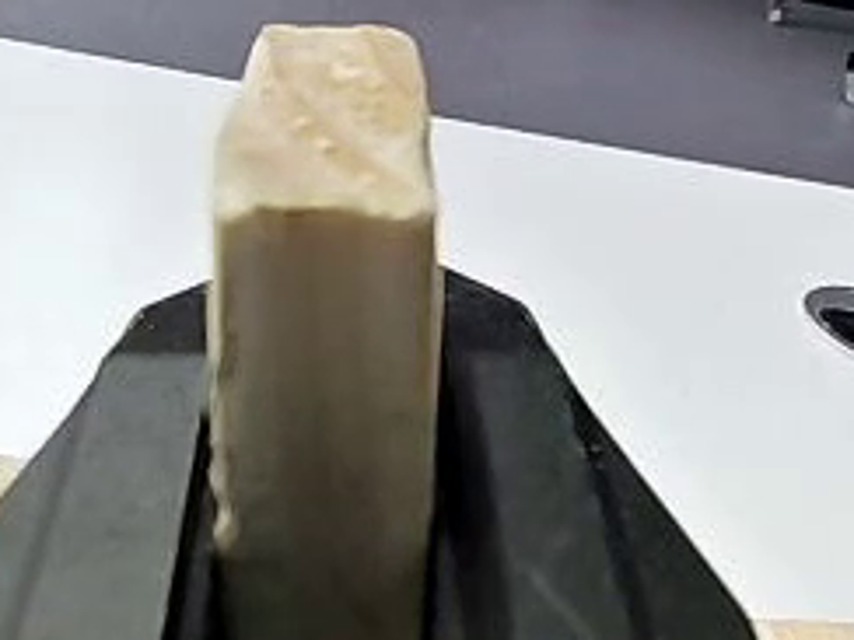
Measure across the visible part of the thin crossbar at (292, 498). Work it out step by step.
Physical span ~ 1.3 cm
Opposite edges: (211, 498), (432, 498)
Apparent span = 432 - 211 = 221 px
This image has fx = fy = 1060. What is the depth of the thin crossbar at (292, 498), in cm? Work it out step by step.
Depth = focal length * physical span / apparent span = 1060 * 1.3 / 221 = 6.2 cm
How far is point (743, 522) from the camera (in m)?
0.27
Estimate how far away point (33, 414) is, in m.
0.26
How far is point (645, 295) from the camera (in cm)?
36.3
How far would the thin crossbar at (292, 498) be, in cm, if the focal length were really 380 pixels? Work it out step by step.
Depth = focal length * physical span / apparent span = 380 * 1.3 / 221 = 2.2 cm
